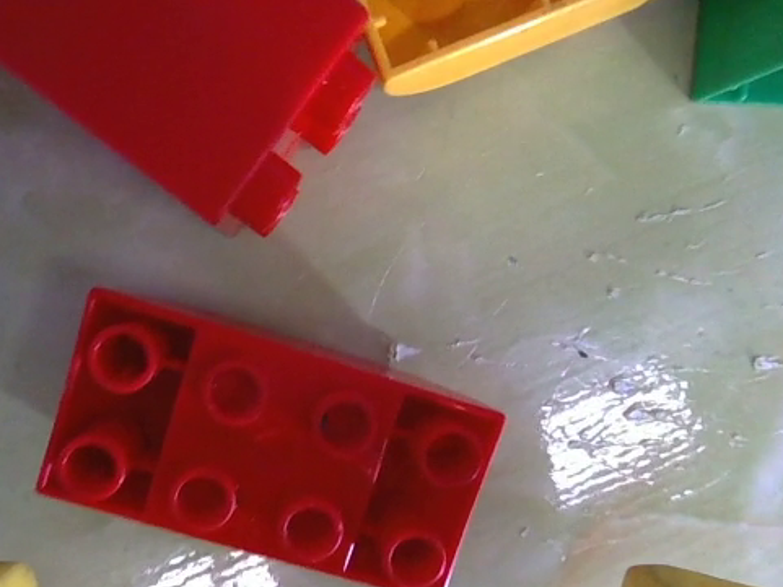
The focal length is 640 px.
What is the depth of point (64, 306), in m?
0.108
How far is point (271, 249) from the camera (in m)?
0.109
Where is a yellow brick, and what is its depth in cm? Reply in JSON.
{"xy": [498, 17], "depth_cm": 8.7}
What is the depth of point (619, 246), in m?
0.113
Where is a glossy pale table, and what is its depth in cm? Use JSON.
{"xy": [645, 260], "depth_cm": 11.3}
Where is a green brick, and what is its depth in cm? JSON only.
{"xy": [767, 49], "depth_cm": 9.3}
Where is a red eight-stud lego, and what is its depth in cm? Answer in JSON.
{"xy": [271, 443], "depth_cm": 9.4}
